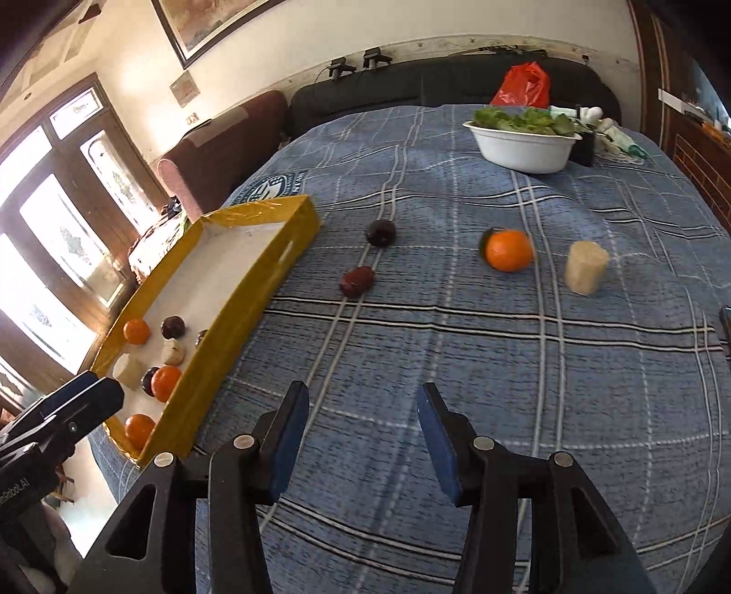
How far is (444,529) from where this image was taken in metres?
0.110

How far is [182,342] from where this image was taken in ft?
0.861

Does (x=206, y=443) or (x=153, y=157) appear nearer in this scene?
(x=206, y=443)

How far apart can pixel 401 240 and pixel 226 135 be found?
1.476 meters

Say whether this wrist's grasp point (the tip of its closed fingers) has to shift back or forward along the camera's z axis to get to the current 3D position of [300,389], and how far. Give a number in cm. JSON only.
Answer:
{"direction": "back", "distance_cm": 1.9}

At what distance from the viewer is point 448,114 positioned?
45.1cm

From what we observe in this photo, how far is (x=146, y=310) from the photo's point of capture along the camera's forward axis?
1.045 feet

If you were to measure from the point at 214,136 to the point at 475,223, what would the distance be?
4.872 feet

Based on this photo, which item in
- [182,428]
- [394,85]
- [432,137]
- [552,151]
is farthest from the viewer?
[394,85]

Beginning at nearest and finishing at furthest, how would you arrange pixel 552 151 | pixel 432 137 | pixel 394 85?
pixel 552 151
pixel 432 137
pixel 394 85

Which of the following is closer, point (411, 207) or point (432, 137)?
point (411, 207)

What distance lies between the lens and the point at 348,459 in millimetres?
152

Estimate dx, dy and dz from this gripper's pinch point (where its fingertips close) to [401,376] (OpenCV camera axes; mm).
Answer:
(25, 3, 48)

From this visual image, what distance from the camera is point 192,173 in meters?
1.059

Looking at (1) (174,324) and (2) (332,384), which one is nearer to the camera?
(2) (332,384)

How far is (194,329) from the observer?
0.882 feet

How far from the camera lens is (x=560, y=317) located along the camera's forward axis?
16.2cm

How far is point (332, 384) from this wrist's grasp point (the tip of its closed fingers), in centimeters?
6.3

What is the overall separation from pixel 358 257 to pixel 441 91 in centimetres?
133.1

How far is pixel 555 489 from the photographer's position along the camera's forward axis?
2.03 inches

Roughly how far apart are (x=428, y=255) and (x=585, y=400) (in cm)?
17.1

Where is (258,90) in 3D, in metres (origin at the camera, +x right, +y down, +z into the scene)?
(-0.741, -1.629, 1.439)

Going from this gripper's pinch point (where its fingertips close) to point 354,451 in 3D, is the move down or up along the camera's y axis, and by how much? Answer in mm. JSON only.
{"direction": "down", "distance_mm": 45}

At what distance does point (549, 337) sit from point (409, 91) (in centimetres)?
146.2

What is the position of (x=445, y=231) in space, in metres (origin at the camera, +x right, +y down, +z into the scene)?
(0.078, -0.078, 0.245)

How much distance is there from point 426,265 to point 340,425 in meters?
0.144

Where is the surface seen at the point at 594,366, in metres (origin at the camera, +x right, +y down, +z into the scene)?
(0.152, 0.033, 0.133)
